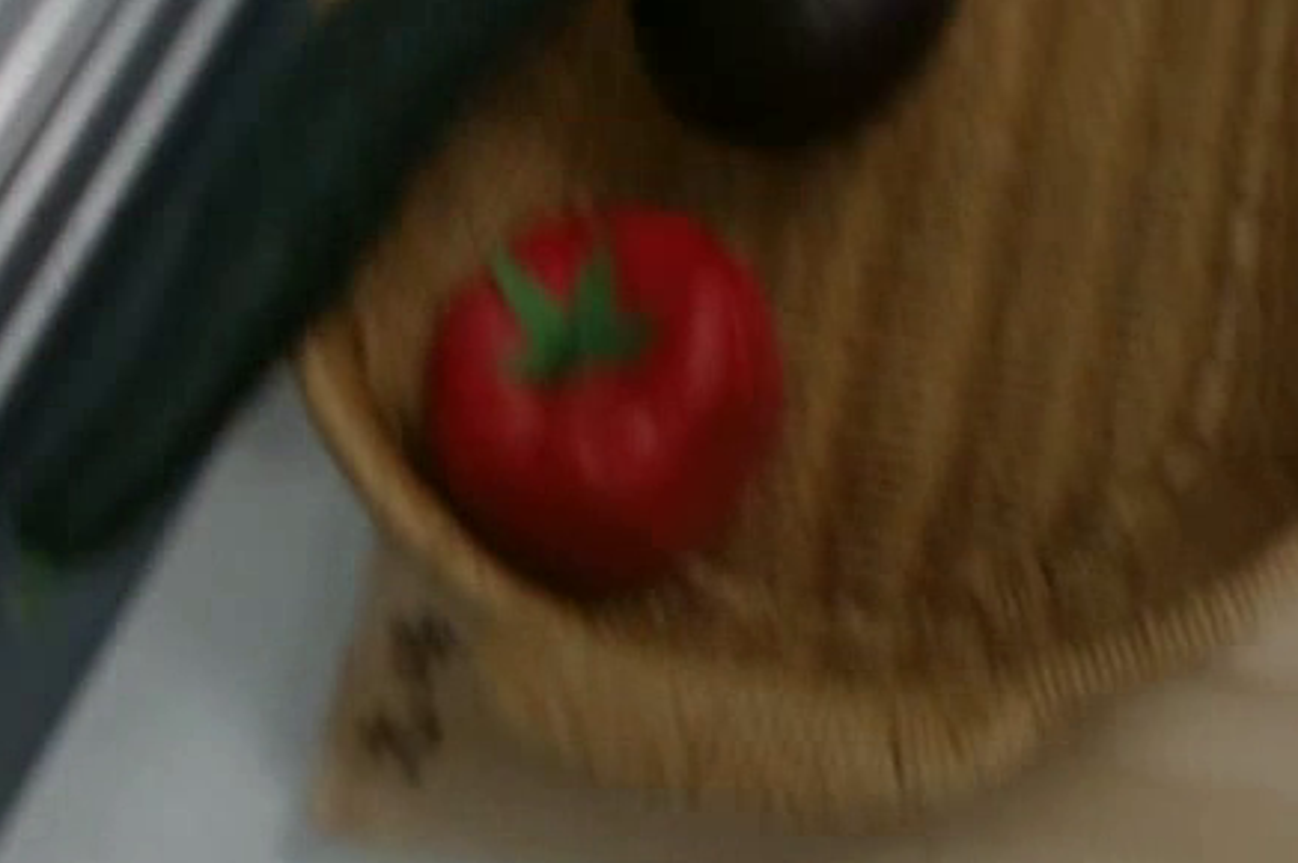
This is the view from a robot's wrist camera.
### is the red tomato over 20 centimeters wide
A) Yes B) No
B

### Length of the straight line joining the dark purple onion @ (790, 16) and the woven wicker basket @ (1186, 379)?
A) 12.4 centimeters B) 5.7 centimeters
A

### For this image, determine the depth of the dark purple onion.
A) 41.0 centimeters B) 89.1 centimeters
A

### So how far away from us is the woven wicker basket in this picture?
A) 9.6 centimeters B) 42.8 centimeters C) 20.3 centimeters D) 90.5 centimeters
B

